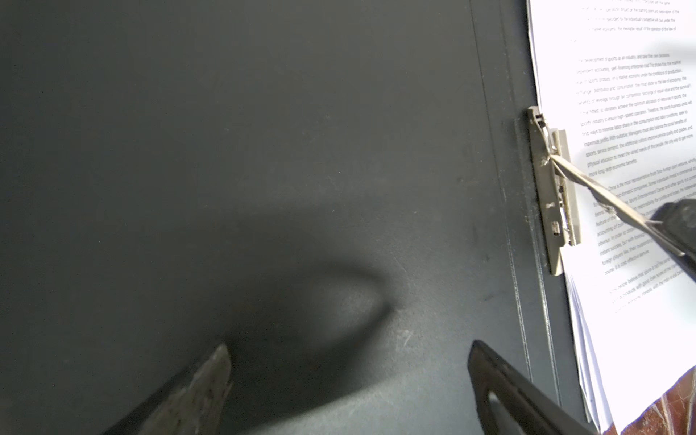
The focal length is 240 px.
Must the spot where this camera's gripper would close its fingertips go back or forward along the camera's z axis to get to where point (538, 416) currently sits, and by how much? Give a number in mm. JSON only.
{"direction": "back", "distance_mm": 33}

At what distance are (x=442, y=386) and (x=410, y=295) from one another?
5.0cm

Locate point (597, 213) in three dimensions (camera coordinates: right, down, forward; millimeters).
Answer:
(172, -2, 168)

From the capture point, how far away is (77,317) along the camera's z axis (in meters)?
0.085

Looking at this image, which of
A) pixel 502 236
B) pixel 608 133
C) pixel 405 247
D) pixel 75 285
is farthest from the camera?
pixel 608 133

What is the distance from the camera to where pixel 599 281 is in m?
0.166

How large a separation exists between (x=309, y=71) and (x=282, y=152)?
37 millimetres

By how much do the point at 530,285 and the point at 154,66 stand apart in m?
0.216

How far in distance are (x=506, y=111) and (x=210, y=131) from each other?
16.2 cm

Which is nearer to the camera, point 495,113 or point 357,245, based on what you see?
point 357,245

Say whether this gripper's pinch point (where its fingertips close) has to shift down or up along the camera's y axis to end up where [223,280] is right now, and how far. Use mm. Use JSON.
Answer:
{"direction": "up", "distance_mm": 27}

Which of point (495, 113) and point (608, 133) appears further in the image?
point (608, 133)

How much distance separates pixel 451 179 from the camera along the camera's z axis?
13.4 centimetres

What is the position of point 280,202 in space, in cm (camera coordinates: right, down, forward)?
(-2.9, -0.6, 10.6)

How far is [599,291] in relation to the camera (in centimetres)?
16.6

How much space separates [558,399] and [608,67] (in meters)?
0.216

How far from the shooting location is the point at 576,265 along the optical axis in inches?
6.25

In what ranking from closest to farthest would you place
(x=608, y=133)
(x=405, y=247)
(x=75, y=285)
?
(x=75, y=285) → (x=405, y=247) → (x=608, y=133)

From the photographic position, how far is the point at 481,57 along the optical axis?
0.143m

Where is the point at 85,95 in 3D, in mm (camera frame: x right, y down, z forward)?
(-93, -40, 87)

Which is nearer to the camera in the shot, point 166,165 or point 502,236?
point 166,165

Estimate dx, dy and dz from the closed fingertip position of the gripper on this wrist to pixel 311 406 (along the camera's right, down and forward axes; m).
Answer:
(-0.015, 0.028, 0.014)

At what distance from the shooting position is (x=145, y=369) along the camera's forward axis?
0.090 meters

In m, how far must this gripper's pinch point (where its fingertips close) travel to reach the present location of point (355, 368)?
0.026

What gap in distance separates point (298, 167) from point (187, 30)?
0.066m

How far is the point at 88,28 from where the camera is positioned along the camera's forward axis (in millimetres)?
88

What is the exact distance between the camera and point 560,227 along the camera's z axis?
14.7 cm
